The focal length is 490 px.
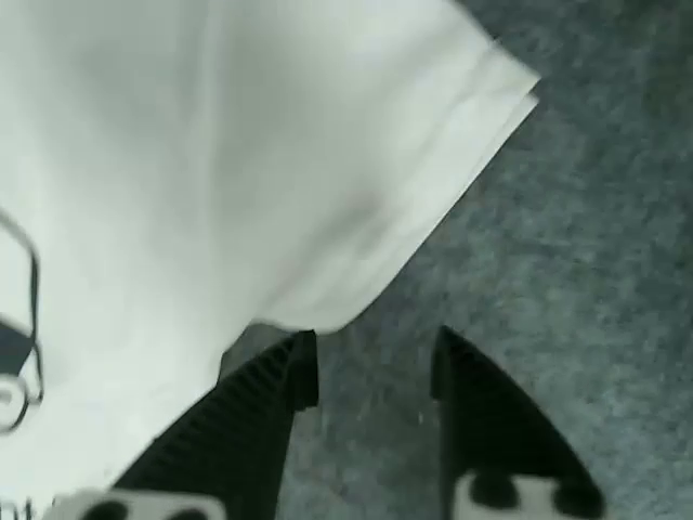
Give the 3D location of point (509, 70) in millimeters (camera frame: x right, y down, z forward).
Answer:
(53, -61, 157)

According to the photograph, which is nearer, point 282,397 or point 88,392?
point 282,397

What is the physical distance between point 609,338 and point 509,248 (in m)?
0.05

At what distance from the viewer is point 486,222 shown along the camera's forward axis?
0.17 m

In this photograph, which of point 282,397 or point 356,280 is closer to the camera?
point 282,397

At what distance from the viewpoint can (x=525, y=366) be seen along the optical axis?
0.625 feet

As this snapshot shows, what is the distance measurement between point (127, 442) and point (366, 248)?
13.4 cm

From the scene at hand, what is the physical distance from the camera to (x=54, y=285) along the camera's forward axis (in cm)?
18.8

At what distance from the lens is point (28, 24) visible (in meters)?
0.16

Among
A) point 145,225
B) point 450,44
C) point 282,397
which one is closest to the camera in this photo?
point 282,397

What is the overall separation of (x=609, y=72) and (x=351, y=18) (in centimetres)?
8.4

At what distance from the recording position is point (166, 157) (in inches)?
6.71

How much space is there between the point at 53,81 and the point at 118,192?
4.1 cm

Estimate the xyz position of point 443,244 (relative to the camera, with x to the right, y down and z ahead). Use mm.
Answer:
(36, -6, 176)

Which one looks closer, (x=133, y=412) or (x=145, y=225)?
(x=145, y=225)

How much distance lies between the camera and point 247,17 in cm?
15.5

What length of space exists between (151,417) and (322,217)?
11.4 centimetres

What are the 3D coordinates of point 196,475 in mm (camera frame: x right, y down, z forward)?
(-25, 36, 83)

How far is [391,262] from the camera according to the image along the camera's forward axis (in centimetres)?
17.9

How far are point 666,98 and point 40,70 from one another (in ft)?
0.68

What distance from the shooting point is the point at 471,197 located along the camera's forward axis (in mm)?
171

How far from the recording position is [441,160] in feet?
0.55

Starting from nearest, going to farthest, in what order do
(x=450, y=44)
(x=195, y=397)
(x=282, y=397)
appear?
1. (x=282, y=397)
2. (x=450, y=44)
3. (x=195, y=397)
